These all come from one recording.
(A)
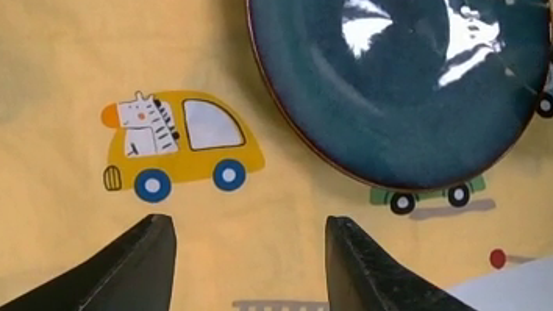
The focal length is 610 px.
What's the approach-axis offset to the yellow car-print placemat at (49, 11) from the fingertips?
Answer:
Roughly 6.9 inches.
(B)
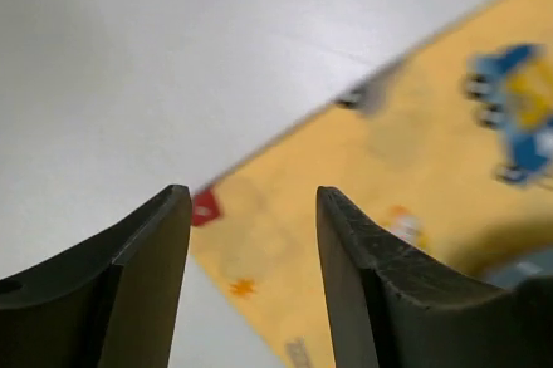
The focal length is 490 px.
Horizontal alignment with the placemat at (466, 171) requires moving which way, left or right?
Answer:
The answer is right.
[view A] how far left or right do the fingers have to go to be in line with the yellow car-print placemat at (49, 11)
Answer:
Just about 4.2 inches left.
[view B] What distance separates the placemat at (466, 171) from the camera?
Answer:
It's about 14.2 inches away.
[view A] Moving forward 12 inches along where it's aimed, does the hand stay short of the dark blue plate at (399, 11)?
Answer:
nope
